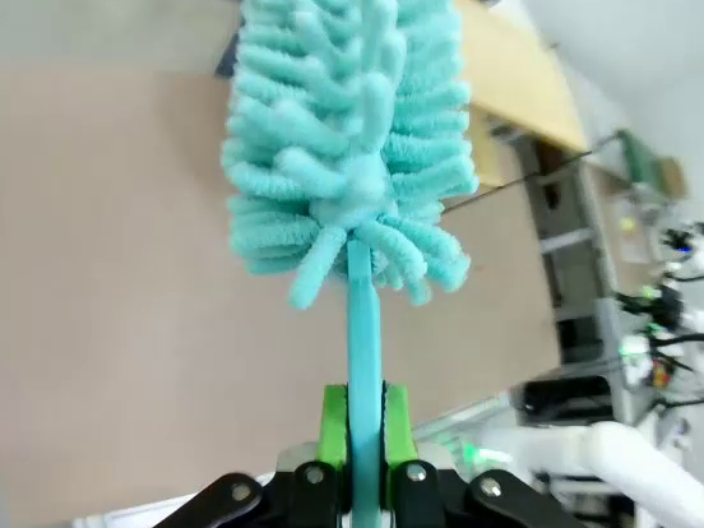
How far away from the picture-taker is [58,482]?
40.9 centimetres

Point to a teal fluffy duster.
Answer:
(350, 125)

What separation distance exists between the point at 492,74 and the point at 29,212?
0.585 metres

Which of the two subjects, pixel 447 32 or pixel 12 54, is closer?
pixel 447 32

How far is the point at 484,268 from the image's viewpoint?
3.209 ft

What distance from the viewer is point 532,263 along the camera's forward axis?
1116 mm

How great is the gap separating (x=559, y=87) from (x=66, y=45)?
152.7 cm

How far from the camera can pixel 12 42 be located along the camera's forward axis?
112.3cm

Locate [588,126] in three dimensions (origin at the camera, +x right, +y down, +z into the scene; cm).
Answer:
(110.3, -64.6, 190.5)

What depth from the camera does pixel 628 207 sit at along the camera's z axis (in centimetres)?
208.6

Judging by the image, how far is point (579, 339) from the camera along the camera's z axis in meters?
2.694

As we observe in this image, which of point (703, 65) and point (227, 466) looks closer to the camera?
point (227, 466)

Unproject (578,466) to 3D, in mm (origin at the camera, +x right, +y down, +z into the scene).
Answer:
(480, 418, 828)

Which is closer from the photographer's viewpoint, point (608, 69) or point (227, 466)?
point (227, 466)

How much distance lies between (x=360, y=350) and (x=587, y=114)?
7.219 ft

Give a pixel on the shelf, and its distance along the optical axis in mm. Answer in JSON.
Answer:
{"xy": [518, 77], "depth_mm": 560}

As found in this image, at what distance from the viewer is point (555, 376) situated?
207.5cm

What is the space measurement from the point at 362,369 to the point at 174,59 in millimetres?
1734

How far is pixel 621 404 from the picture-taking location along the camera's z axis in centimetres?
176.5
